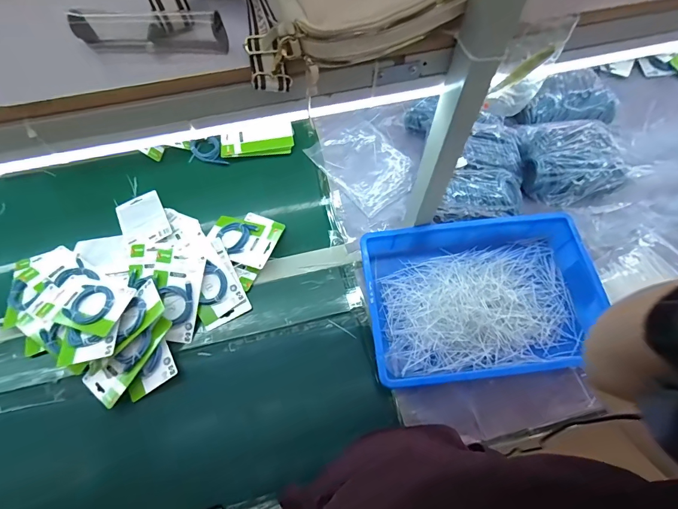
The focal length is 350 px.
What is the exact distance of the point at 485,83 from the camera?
0.43m

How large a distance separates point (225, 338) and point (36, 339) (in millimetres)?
348

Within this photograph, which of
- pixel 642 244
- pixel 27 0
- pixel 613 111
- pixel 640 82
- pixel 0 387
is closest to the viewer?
pixel 27 0

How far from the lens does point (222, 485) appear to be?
70.0 cm

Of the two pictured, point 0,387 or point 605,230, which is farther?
point 605,230

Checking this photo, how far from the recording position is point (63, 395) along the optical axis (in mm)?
661

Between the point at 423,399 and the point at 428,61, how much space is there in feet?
1.78

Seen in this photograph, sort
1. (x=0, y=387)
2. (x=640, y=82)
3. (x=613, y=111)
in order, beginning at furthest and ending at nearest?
(x=640, y=82)
(x=613, y=111)
(x=0, y=387)

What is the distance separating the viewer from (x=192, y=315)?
27.73 inches

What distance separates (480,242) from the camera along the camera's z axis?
75.1 cm

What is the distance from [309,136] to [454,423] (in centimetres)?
73.1

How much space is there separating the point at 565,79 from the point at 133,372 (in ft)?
3.86

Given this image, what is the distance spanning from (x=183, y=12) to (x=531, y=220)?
0.67 meters

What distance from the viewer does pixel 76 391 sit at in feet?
2.19

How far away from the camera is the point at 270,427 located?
743 mm

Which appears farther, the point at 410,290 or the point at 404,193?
the point at 404,193

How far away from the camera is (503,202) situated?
74.5cm

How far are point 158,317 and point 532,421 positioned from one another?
73.4 centimetres

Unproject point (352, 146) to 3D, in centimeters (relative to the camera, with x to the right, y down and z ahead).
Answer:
(3.4, -27.9, 91.1)

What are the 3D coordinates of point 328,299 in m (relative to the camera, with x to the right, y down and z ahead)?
(-0.022, 0.093, 0.740)

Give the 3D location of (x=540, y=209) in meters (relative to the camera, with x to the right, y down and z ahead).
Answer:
(0.425, -0.095, 0.747)

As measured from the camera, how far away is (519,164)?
79.0cm

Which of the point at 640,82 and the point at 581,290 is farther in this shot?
the point at 640,82
